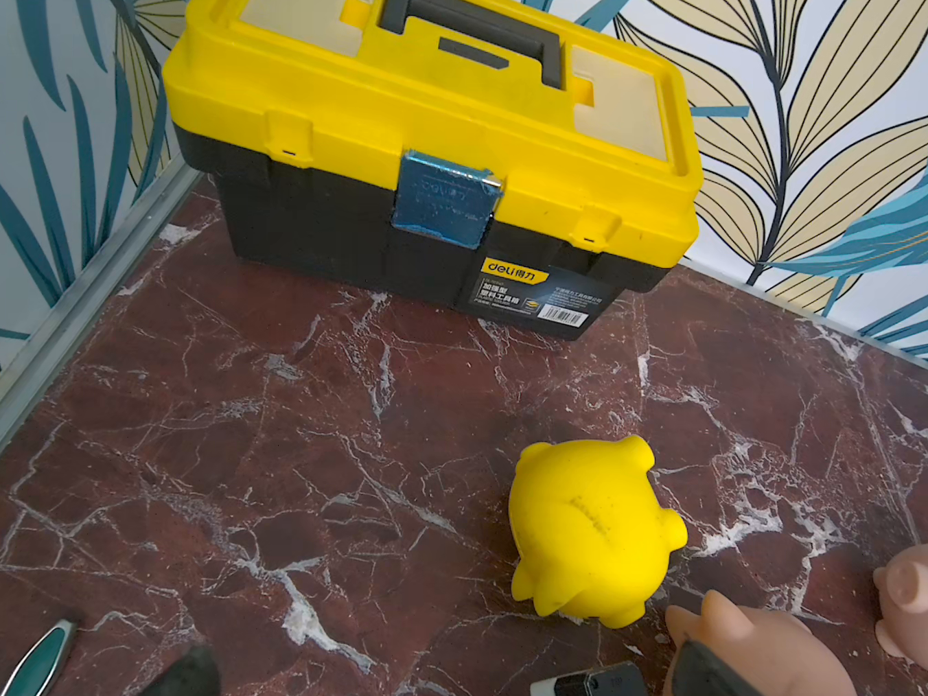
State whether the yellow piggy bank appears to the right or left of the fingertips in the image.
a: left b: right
b: right

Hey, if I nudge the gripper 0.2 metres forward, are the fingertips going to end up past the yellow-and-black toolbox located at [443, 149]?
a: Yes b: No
b: No

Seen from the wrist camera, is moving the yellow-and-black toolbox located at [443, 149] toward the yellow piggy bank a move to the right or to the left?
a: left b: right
b: right

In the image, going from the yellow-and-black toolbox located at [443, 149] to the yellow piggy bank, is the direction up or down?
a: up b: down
b: down

